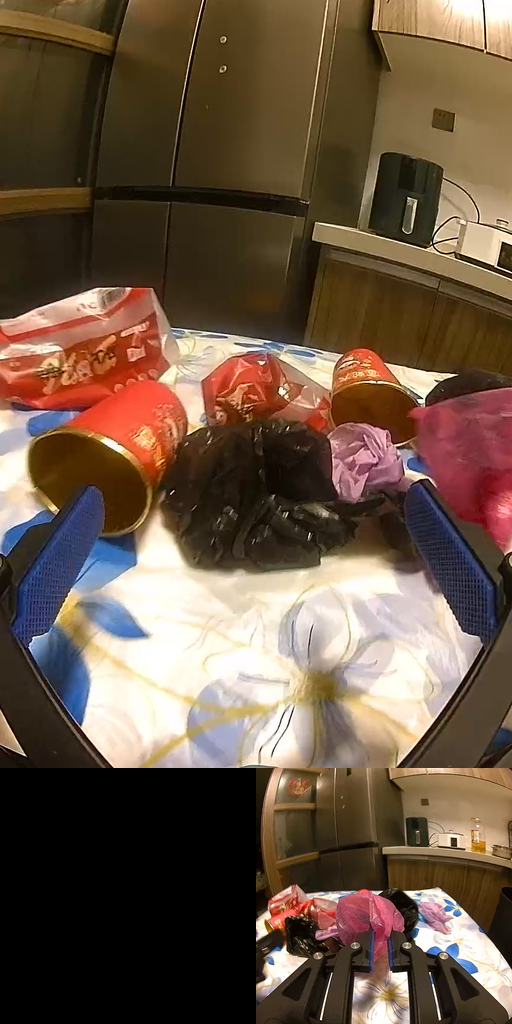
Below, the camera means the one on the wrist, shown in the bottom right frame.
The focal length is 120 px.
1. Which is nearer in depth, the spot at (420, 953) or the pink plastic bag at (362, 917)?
The spot at (420, 953).
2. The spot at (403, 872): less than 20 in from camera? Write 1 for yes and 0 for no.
0
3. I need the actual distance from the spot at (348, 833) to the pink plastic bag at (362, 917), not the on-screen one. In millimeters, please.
About 895 mm.
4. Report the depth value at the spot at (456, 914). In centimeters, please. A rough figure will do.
The depth is 30 cm.
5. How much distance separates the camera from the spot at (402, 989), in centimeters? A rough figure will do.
The spot at (402, 989) sits about 13 cm away.
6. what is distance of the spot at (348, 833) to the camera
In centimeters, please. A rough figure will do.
Depth: 81 cm.
